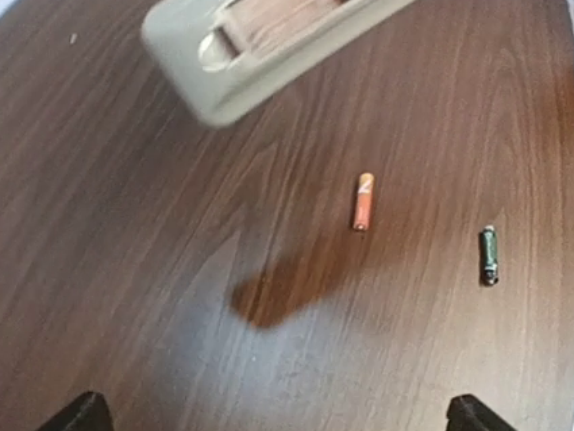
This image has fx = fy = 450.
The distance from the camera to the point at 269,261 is 31.3 centimeters.
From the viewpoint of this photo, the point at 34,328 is 28.9 centimeters away.
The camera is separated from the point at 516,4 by 45.5 centimeters.
